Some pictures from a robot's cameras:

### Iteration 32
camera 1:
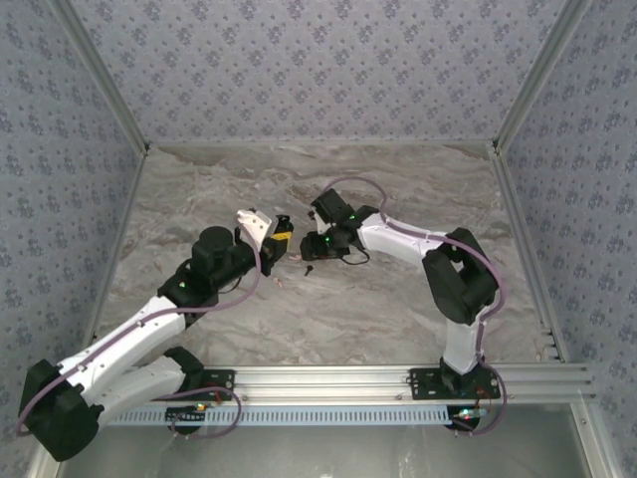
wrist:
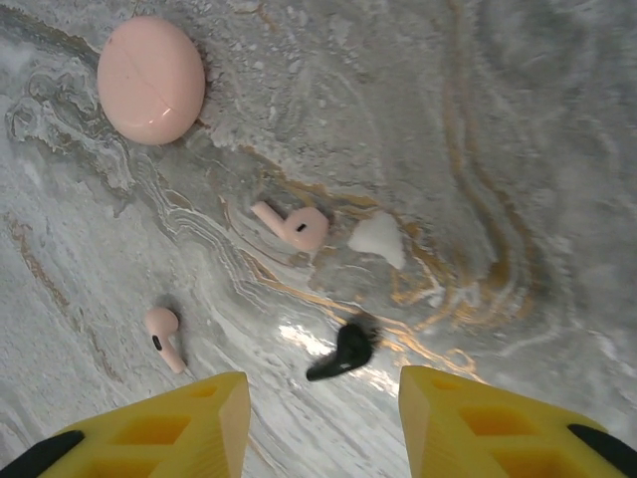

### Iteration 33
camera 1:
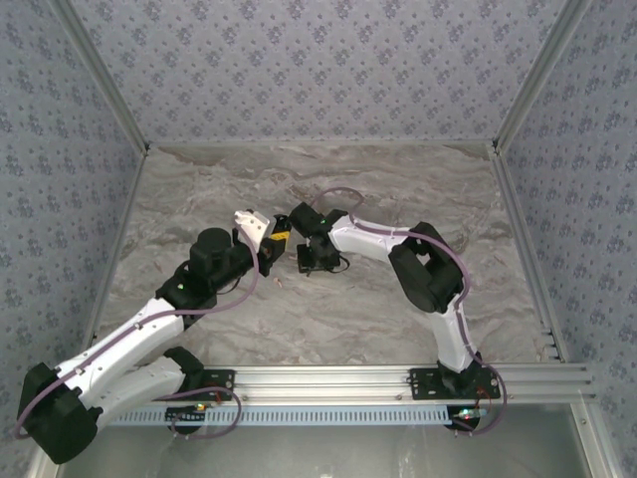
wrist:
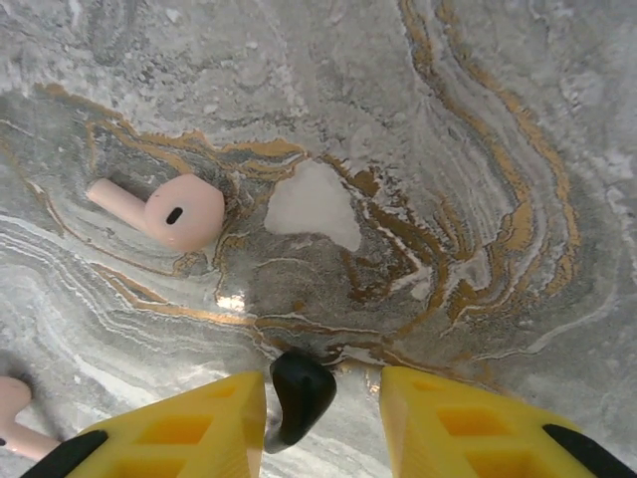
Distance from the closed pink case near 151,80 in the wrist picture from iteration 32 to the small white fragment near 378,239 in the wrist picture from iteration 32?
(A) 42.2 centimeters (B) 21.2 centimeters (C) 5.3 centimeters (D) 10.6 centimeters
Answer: (D) 10.6 centimeters
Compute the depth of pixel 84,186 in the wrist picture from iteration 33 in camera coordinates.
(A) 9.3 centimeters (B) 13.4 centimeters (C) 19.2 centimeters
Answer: (A) 9.3 centimeters
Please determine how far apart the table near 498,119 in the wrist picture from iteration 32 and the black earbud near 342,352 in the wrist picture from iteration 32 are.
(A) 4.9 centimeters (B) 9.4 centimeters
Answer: (B) 9.4 centimeters
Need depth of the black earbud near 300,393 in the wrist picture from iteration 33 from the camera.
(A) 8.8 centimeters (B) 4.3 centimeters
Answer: (A) 8.8 centimeters
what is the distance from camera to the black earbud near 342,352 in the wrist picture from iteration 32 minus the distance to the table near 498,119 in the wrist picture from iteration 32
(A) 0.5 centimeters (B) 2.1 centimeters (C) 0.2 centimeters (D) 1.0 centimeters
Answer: (B) 2.1 centimeters
